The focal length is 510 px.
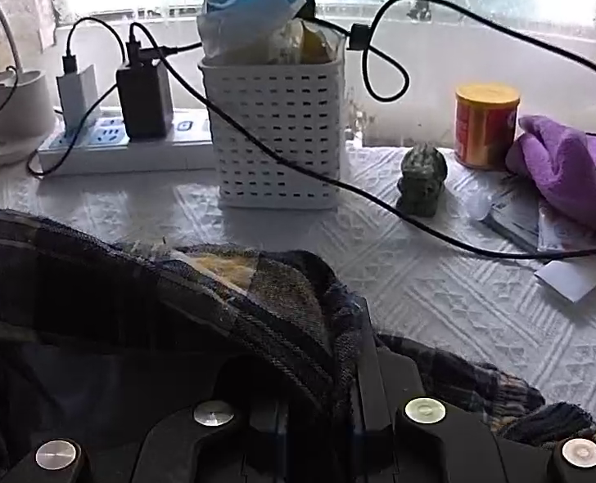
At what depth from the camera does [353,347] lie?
97mm

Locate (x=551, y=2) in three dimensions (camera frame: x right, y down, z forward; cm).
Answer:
(24.2, -22.2, 40.0)

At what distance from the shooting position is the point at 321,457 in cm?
8.4

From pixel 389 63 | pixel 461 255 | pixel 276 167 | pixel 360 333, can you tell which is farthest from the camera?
pixel 389 63

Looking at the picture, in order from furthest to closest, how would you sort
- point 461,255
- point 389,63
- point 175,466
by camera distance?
point 389,63 > point 461,255 > point 175,466

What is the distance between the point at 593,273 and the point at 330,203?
19.6 centimetres

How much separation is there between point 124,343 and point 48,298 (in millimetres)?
22

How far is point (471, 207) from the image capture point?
1.191 feet

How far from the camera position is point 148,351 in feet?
0.348

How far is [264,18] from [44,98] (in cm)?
31.2

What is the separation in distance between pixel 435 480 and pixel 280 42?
0.297m

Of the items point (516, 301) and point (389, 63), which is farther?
point (389, 63)

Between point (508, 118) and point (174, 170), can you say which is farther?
point (174, 170)

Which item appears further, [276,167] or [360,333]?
[276,167]

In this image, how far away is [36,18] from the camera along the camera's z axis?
0.486 m

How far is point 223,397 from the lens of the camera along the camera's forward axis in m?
0.086

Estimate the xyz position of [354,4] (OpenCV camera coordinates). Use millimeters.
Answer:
(51, -216, 426)

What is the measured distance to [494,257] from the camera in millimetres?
323

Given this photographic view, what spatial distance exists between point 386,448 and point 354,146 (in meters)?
0.408

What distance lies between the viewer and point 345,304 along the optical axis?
11.3 cm

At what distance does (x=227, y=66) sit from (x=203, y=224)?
4.64 inches

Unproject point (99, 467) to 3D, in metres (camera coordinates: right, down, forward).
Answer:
(-0.030, 0.035, 0.068)

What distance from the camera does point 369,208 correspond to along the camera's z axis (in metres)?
0.379
